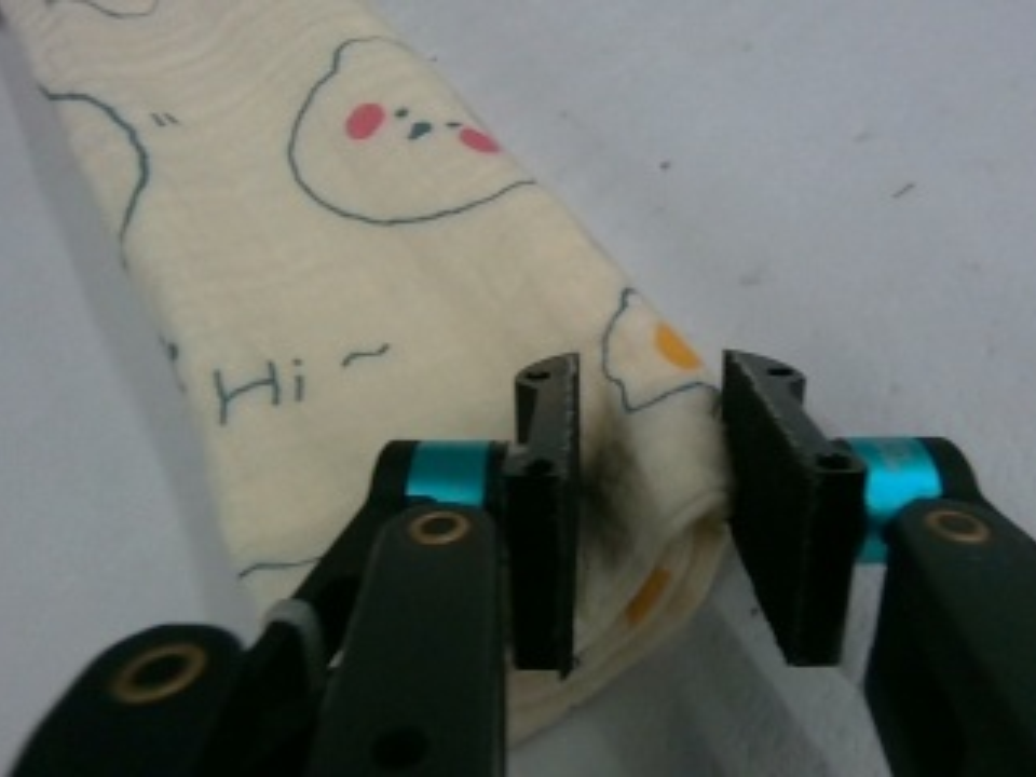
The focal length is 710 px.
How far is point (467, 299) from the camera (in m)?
0.124
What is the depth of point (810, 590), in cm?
7.2
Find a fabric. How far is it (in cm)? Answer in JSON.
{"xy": [364, 267], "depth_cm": 13.6}
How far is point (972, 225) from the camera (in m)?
0.120
